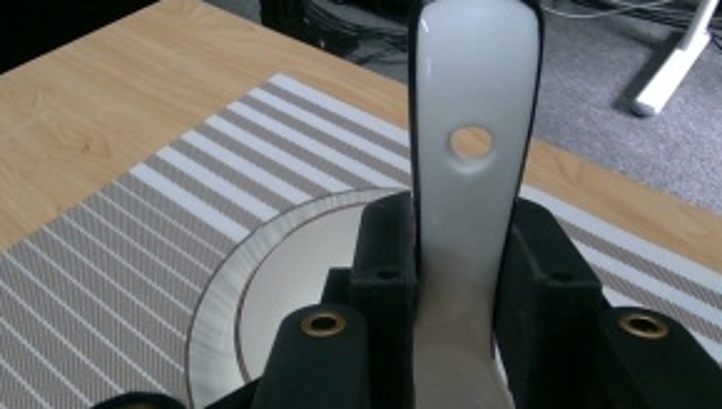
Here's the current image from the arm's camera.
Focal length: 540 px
Query: Quick one: depth of the white ceramic spoon at x=471, y=78?
Result: Close to 8 centimetres.
Query: Give me the direct distance from the spot at pixel x=695, y=183 to the white ceramic spoon at x=471, y=78.
Result: Best guess: 136 centimetres.
Query: Is the spot at pixel x=695, y=183 nearer than 200 centimetres to the camera or not? Reply YES or NO.
Result: YES
Query: I need the depth offset of the spot at pixel x=643, y=23 relative to the spot at pixel x=710, y=330, please.
Result: By about 143 centimetres.
Query: Next: the spot at pixel x=95, y=11 or the spot at pixel x=262, y=41, which is closer to the camera?
Result: The spot at pixel x=262, y=41, it seems.
